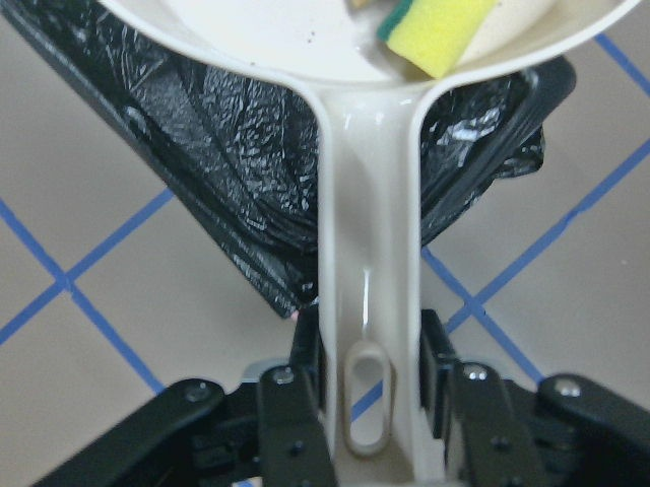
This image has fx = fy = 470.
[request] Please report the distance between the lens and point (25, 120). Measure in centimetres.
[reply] 41.6
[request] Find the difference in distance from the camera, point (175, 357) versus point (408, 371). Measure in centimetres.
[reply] 24.5
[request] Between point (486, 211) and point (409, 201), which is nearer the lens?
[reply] point (409, 201)
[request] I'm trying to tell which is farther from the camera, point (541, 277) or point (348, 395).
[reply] point (541, 277)
